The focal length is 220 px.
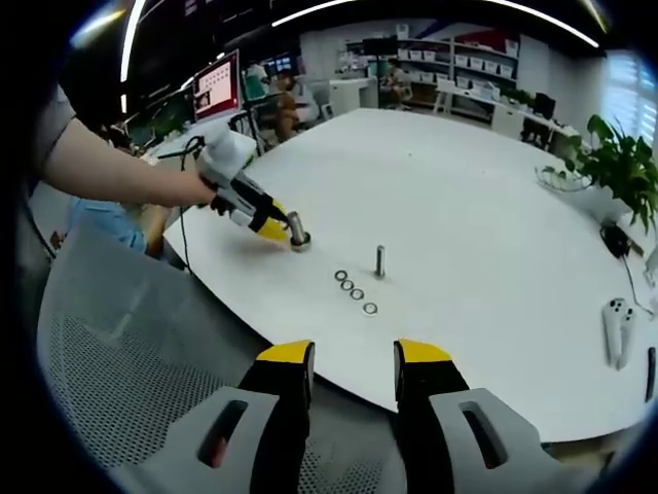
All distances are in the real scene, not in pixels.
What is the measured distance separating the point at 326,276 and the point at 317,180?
287mm

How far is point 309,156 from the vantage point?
2.059 ft

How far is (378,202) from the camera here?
43.0cm

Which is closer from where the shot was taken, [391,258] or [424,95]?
[391,258]

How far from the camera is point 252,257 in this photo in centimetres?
36.0

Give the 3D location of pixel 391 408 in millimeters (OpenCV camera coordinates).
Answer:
(50, 178, 185)

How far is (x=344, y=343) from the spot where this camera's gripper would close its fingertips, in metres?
0.136

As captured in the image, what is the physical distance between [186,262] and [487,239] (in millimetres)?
596

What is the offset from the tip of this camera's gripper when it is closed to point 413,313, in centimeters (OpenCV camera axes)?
(7.8, 3.3, 13.6)

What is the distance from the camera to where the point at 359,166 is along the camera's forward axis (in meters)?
0.547

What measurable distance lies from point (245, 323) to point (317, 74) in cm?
569.9

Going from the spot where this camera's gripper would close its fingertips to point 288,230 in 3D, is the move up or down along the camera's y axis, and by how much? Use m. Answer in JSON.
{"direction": "up", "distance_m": 0.083}

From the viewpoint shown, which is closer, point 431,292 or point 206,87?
point 431,292

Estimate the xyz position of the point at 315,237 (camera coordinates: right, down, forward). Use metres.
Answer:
(-0.052, -0.014, 0.378)

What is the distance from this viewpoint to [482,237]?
33.9 centimetres

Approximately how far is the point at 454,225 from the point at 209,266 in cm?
46.9

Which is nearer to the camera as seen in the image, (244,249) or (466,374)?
(466,374)

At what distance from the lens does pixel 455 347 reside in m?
0.223

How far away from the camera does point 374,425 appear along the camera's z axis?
17.5cm

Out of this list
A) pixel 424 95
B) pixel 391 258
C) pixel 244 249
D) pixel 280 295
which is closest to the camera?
pixel 280 295

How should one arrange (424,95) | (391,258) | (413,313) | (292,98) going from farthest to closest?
(424,95), (292,98), (391,258), (413,313)

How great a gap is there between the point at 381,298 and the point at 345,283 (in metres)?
0.056

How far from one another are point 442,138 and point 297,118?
202.4 cm

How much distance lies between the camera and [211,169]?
0.239 meters

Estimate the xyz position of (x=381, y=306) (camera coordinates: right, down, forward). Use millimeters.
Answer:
(49, 80, 277)

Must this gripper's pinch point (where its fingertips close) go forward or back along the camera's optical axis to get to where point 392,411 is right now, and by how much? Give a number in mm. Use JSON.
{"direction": "forward", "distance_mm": 57}

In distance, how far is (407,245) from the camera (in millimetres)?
345
